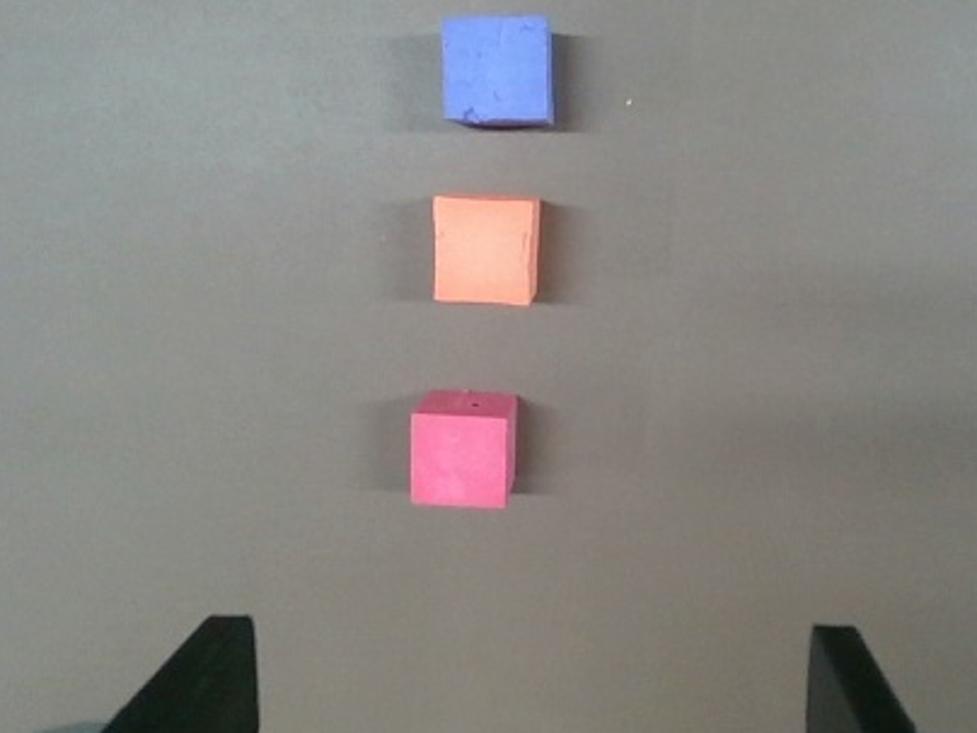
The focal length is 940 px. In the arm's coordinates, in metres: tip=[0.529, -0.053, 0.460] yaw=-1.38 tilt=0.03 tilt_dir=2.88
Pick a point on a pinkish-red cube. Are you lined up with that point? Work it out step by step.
Pinkish-red cube: pixel (465, 431)
Going straight down, the gripper lands at: (588, 333)
Error right in the image ≈ -0.075 m
Error up in the image ≈ -0.053 m
Image right, in the arm's axes = (cos(yaw), sin(yaw)) = (cos(-1.38), sin(-1.38)) = (0.190, -0.982)
Image up, in the arm's axes = (-sin(yaw), cos(yaw)) = (0.982, 0.190)
Move = error right × image right + error up × image up = -0.075 × (0.190, -0.982) + (-0.053) × (0.982, 0.190) = (-0.066, 0.064) m
Target = tip + move = (0.529, -0.053) + (-0.066, 0.064) = (0.463, 0.011) m
Distance to move = √((-0.066)² + 0.064²) = 0.092 m
Lined up (within 0.02 m)? 0.092 ≥ 0.02, so no
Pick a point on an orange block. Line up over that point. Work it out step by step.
Orange block: pixel (484, 233)
Going straight down, the gripper lands at: (588, 333)
Error right in the image ≈ -0.059 m
Error up in the image ≈ 0.069 m
Image right, in the arm's axes = (cos(yaw), sin(yaw)) = (cos(-1.38), sin(-1.38)) = (0.190, -0.982)
Image up, in the arm's axes = (-sin(yaw), cos(yaw)) = (0.982, 0.190)
Move = error right × image right + error up × image up = -0.059 × (0.190, -0.982) + 0.069 × (0.982, 0.190) = (0.057, 0.071) m
Target = tip + move = (0.529, -0.053) + (0.057, 0.071) = (0.586, 0.018) m
Distance to move = √(0.057² + 0.071²) = 0.091 m
Lined up already (within 0.02 m)? 0.091 ≥ 0.02, so no
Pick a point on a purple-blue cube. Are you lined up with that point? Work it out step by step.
Purple-blue cube: pixel (496, 56)
Going straight down, the gripper lands at: (588, 333)
Error right in the image ≈ -0.048 m
Error up in the image ≈ 0.172 m
Image right, in the arm's axes = (cos(yaw), sin(yaw)) = (cos(-1.38), sin(-1.38)) = (0.190, -0.982)
Image up, in the arm's axes = (-sin(yaw), cos(yaw)) = (0.982, 0.190)
Move = error right × image right + error up × image up = -0.048 × (0.190, -0.982) + 0.172 × (0.982, 0.190) = (0.160, 0.080) m
Target = tip + move = (0.529, -0.053) + (0.160, 0.080) = (0.689, 0.027) m
Distance to move = √(0.160² + 0.080²) = 0.179 m
Lined up (within 0.02 m)? 0.179 ≥ 0.02, so no
